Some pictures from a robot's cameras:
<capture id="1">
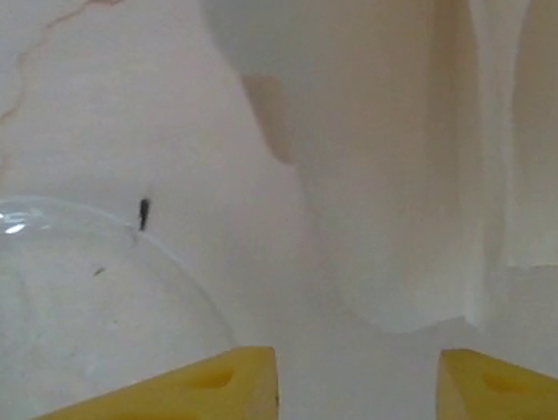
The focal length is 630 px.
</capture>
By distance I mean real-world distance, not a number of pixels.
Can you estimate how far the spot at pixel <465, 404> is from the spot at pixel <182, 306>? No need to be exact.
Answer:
Approximately 111 millimetres.
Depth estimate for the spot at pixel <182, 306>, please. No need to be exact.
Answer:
Approximately 174 millimetres.
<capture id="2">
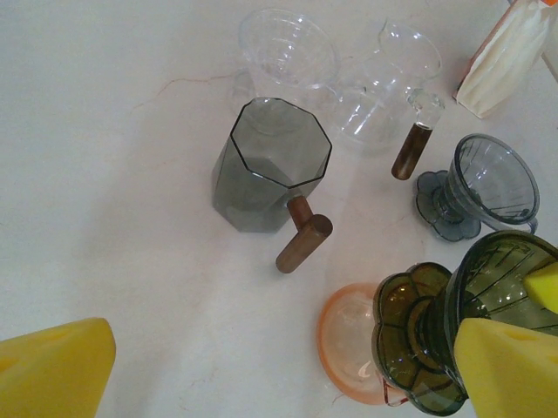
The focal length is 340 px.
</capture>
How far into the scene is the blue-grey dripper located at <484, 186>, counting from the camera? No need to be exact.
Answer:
Approximately 395 millimetres.
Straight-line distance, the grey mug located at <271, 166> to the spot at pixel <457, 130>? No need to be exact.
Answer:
Approximately 360 millimetres.
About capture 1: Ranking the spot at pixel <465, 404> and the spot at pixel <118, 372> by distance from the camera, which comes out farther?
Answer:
The spot at pixel <118, 372>.
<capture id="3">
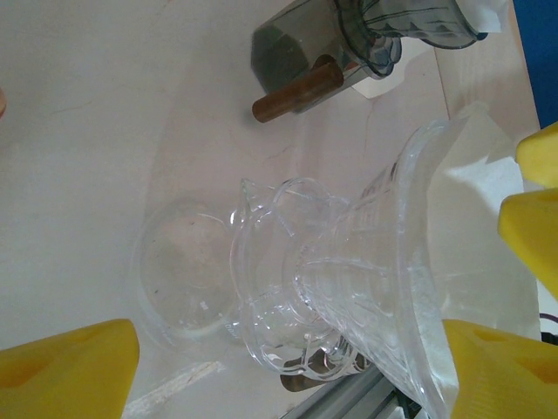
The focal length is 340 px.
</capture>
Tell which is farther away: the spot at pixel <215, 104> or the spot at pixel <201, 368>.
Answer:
The spot at pixel <215, 104>.
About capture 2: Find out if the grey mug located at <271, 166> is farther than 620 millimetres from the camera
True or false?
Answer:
False.
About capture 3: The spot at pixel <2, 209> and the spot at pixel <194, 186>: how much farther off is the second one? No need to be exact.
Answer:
Approximately 80 millimetres.
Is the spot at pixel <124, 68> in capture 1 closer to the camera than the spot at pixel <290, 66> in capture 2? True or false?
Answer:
True.
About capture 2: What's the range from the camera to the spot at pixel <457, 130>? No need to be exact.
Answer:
Approximately 494 millimetres.
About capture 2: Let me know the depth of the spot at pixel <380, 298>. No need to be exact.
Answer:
Approximately 239 millimetres.
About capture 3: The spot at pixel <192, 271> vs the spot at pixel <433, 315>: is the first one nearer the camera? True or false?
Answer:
False.
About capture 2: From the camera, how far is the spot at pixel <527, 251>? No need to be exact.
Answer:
Approximately 195 millimetres.
